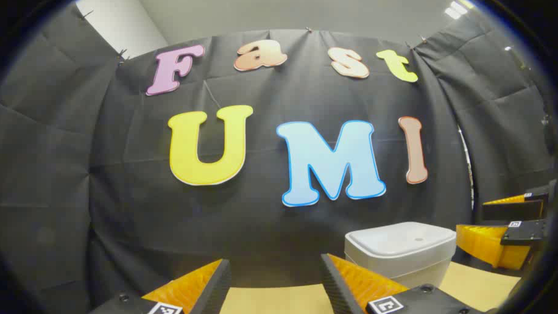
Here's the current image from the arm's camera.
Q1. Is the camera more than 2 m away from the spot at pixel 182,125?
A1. no

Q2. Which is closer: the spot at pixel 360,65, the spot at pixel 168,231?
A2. spot at pixel 168,231

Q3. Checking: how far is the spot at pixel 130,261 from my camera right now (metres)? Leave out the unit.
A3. 0.571

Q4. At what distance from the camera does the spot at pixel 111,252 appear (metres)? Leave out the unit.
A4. 0.566

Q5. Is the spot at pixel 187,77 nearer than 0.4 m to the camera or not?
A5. no

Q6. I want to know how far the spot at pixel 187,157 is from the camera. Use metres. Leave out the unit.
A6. 0.693

